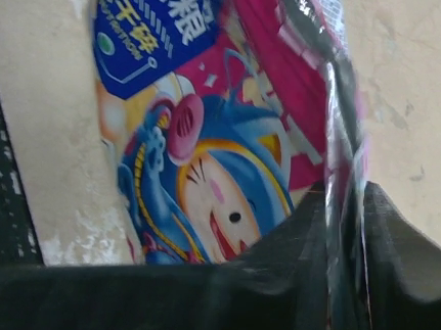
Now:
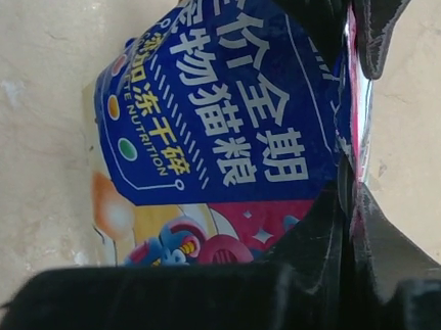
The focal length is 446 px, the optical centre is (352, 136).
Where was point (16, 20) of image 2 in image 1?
out of view
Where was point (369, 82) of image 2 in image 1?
moved
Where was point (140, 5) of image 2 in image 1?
out of view
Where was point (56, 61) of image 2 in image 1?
out of view
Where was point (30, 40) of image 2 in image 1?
out of view
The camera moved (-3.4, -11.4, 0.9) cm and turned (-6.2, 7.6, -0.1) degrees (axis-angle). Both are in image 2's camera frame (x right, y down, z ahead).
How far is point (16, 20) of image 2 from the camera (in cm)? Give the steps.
Same point in image 1: out of view, so can't triangulate
Estimated depth ≈ 31.1 cm
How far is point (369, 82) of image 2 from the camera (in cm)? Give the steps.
Same point in image 1: it moved, so can't triangulate
Estimated depth ≈ 12.6 cm
